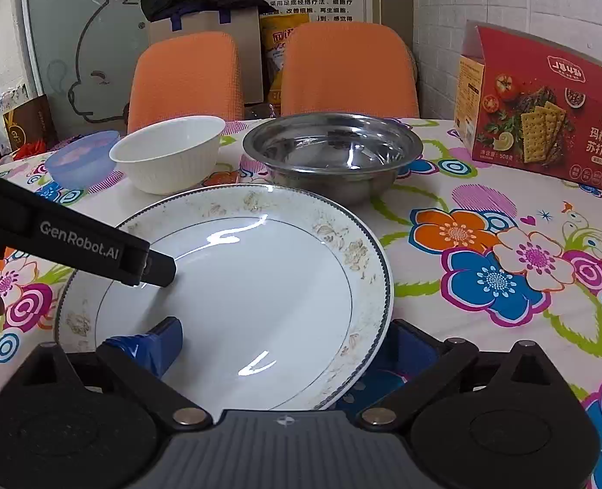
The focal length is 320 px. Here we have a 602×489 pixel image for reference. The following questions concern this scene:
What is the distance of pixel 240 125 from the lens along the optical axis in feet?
1.397

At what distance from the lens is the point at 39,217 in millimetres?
77

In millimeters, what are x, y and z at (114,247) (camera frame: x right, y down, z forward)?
(-69, 1, 106)

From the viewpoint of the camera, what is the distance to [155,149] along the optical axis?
31.4cm

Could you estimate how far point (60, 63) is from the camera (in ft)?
3.669

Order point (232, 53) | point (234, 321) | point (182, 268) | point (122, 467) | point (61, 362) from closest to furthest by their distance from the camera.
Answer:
point (122, 467)
point (61, 362)
point (234, 321)
point (182, 268)
point (232, 53)

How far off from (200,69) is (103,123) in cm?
96.5

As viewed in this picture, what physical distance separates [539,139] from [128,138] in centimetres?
44.5

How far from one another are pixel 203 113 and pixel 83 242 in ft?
2.630

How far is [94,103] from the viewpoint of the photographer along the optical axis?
1.281 m

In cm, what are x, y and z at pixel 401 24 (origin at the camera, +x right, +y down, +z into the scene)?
(41.4, -88.3, 103.5)

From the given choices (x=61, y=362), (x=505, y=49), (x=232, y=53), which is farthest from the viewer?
(x=232, y=53)

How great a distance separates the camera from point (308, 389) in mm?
120

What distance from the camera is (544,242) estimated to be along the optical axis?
8.07 inches

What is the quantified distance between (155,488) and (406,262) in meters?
0.189

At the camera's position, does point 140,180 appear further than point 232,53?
No

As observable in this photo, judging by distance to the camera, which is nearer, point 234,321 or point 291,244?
point 234,321

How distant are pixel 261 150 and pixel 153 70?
772mm

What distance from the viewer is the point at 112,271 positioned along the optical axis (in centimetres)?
10.6

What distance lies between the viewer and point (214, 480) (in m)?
0.038

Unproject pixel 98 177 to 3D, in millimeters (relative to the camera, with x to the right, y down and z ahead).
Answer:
(-223, -75, 303)

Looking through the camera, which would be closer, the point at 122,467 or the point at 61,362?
the point at 122,467

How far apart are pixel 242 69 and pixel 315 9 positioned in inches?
16.08
